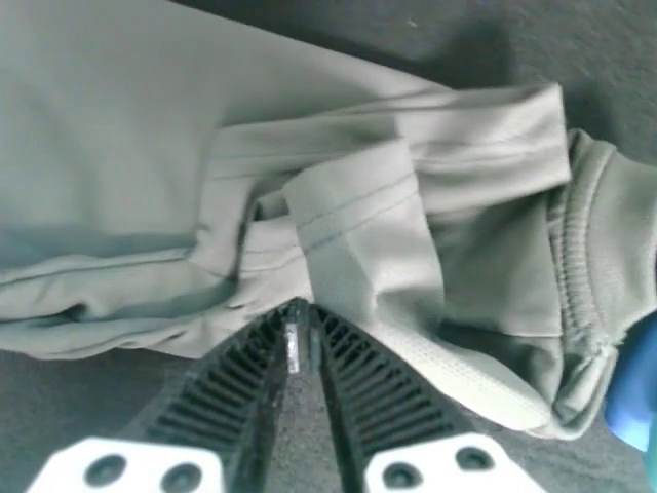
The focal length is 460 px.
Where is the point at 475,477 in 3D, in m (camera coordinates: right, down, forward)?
(0.022, 0.037, 0.074)

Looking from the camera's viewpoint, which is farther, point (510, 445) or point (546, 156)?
point (510, 445)

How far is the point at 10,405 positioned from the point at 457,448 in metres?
0.201

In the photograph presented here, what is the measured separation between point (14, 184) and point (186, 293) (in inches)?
2.91

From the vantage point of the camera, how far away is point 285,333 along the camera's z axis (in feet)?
0.389

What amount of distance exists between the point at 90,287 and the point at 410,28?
15.0 cm

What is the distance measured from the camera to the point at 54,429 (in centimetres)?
20.0

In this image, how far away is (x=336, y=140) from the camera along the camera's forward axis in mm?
160

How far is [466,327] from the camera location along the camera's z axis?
171mm

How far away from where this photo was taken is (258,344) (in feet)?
0.363

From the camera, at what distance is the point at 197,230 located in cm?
17.3

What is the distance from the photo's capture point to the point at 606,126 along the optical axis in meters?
0.172

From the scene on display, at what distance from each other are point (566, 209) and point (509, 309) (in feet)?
0.133

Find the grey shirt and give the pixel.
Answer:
(359, 236)

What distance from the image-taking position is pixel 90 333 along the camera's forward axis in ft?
0.579

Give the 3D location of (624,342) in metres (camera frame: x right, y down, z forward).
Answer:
(0.121, 0.041, 0.198)
